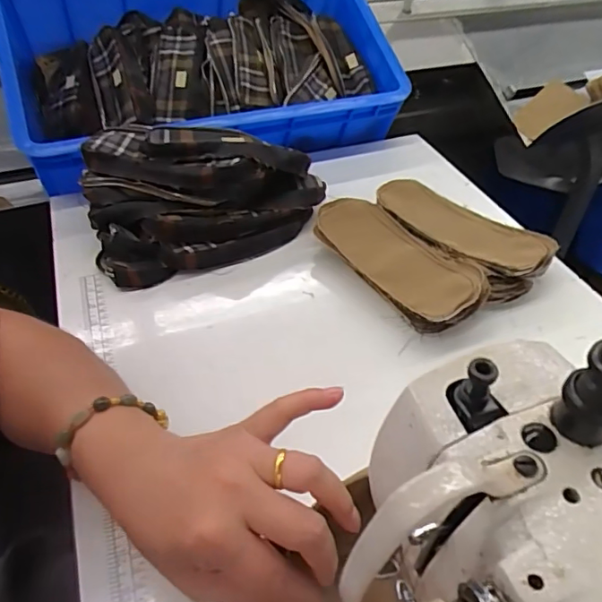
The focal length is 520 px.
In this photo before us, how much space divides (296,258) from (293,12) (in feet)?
1.49

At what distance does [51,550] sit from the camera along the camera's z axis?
452 mm

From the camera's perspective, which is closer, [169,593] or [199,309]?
[169,593]

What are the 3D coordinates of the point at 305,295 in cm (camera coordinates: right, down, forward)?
(0.5, -0.6, 54.1)

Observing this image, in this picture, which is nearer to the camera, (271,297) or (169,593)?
(169,593)

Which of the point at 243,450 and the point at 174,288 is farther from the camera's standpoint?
the point at 174,288

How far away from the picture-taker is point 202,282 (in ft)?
1.81

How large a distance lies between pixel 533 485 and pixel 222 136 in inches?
19.82

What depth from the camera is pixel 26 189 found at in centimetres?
76.6

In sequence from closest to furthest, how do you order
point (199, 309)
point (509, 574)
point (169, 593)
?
point (509, 574)
point (169, 593)
point (199, 309)

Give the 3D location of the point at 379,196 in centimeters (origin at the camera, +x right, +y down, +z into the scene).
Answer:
(9.0, -12.0, 59.8)

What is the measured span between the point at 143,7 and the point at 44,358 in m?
0.66

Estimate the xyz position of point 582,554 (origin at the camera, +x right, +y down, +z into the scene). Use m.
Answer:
(0.080, 0.072, 0.148)

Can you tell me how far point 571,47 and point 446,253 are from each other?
3.149 feet

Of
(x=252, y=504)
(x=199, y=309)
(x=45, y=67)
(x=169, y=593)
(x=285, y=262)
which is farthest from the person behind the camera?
(x=45, y=67)

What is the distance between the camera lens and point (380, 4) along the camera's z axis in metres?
1.07

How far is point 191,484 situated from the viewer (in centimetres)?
27.0

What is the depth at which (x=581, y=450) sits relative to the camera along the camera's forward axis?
0.17 m

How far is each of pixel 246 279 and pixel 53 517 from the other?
0.33 m

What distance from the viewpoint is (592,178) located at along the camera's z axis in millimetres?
1224

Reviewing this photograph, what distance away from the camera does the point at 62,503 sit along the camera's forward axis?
556mm

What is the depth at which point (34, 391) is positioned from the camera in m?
0.36

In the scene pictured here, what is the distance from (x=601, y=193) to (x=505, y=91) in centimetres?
41.8
